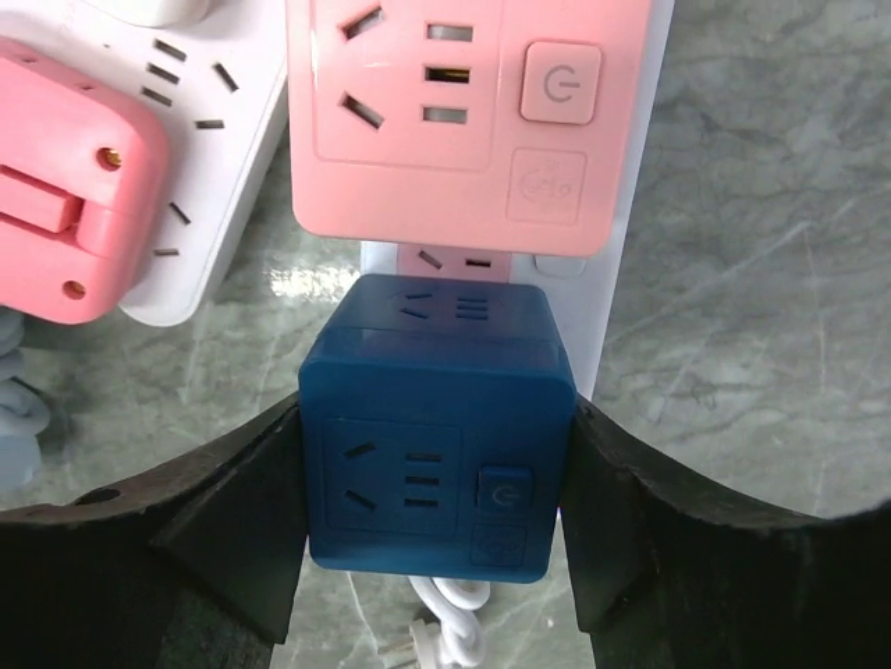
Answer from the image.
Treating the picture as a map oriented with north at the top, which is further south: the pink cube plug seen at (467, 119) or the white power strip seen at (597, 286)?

the white power strip

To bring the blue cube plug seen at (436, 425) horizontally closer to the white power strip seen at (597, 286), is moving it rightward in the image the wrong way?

no

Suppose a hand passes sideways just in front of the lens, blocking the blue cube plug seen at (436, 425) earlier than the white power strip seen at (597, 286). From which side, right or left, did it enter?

left

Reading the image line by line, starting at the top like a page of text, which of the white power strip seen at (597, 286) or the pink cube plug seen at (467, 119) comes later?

the white power strip

